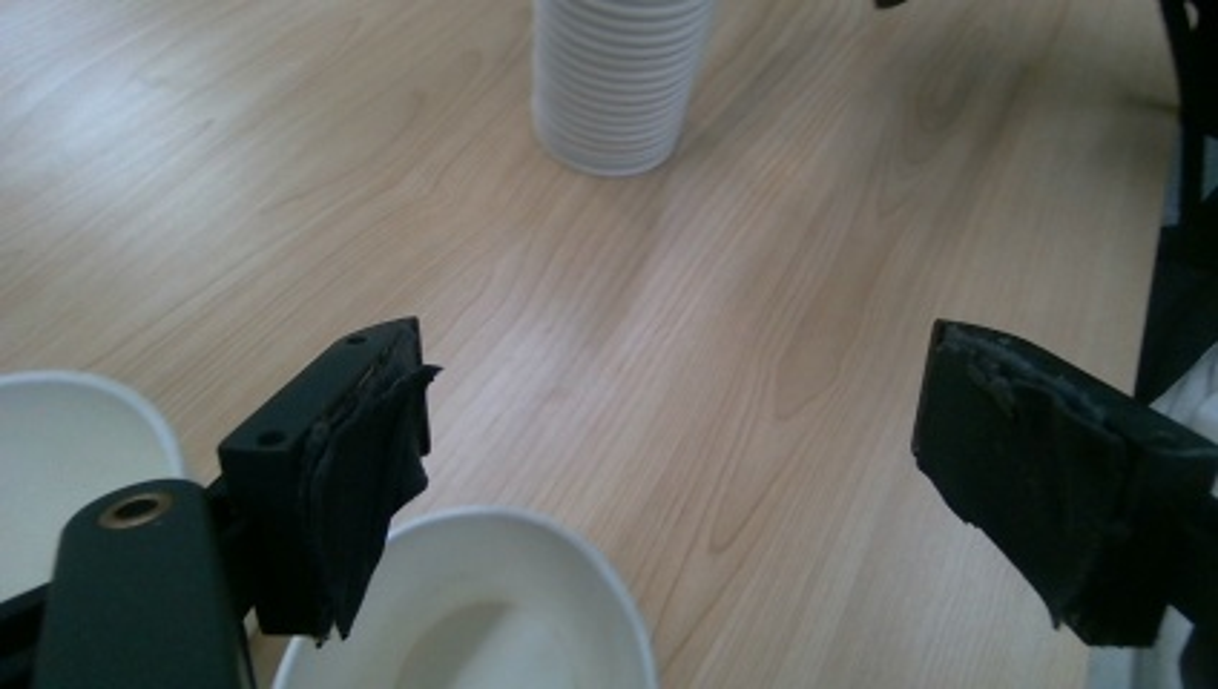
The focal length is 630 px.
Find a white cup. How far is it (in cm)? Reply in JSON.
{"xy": [619, 50], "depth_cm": 23.5}
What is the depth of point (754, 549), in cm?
21.3
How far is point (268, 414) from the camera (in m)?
0.068
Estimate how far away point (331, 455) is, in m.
0.068
